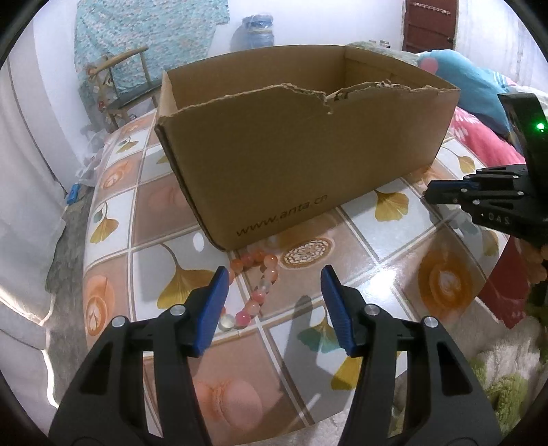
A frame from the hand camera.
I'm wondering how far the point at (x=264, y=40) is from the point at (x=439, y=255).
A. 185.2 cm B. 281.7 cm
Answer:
A. 185.2 cm
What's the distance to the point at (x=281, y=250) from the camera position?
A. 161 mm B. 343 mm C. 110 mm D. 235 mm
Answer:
A. 161 mm
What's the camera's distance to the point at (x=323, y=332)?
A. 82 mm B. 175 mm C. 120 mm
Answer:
C. 120 mm
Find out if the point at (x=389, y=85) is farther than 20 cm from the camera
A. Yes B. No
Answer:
B. No
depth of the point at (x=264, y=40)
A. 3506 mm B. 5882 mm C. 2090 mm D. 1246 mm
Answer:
D. 1246 mm
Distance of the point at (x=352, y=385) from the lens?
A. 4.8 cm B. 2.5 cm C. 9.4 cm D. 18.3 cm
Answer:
C. 9.4 cm
